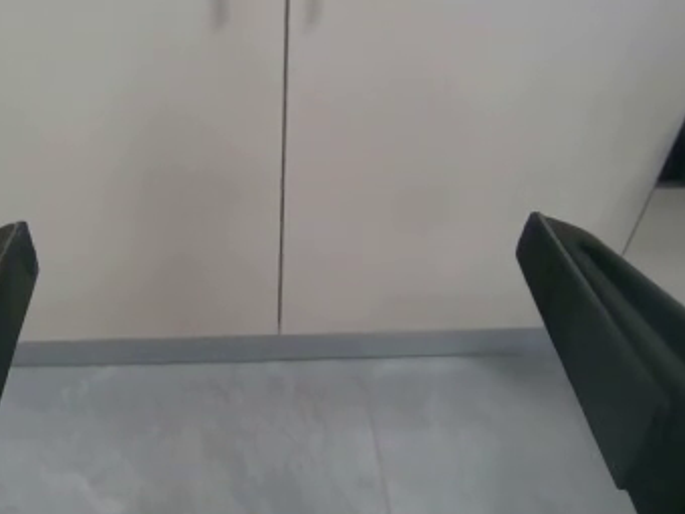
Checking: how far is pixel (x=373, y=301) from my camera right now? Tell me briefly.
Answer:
Looks like 866 millimetres.
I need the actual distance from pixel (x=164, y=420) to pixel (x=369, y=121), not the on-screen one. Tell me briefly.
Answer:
About 526 millimetres apart.
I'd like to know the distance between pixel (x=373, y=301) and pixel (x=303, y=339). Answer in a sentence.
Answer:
I'd say 170 millimetres.
